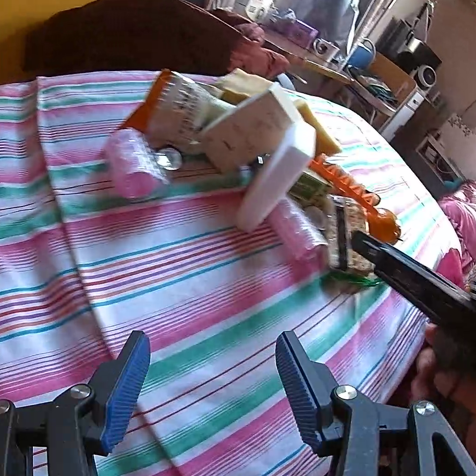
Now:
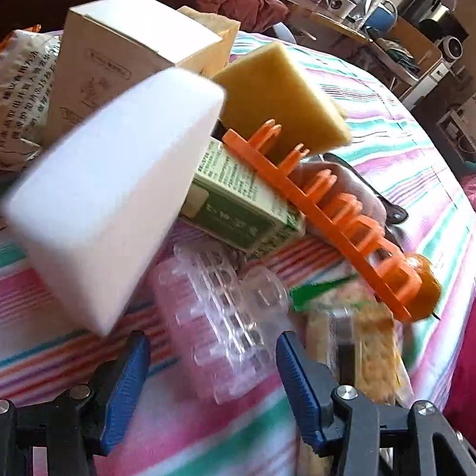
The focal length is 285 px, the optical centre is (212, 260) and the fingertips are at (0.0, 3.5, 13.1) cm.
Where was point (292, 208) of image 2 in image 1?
[326, 180]
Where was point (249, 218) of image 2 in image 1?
[310, 183]
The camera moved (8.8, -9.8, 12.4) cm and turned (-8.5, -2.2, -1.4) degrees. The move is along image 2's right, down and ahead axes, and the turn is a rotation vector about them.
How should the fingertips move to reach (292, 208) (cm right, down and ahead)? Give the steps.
In image 1: (326, 180)
Lens distortion: too large to triangulate
Estimated depth ≈ 12.6 cm
Right of the camera ≈ 3.7 cm
Down from the camera ≈ -2.4 cm
From the fingertips = (right, down, depth) − fingertips = (3.7, -2.4, 12.6) − (0.0, 3.5, 13.1) = (3.7, -5.9, -0.5) cm
If I closed now, would that point be between the fingertips? no
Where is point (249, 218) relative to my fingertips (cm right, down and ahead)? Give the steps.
In image 1: (310, 183)
Lens distortion: too large to triangulate
Estimated depth ≈ 12.3 cm
Right of the camera = (x − centre x) × depth ÷ focal length = (249 − 212) × 12.3 ÷ 285 = 1.6 cm
Down from the camera = (y − centre y) × depth ÷ focal length = (218 − 260) × 12.3 ÷ 285 = -1.8 cm
From the fingertips = (right, down, depth) − fingertips = (1.6, -1.8, 12.3) − (0.0, 3.5, 13.1) = (1.6, -5.3, -0.8) cm
If I closed now, would that point be between the fingertips? no
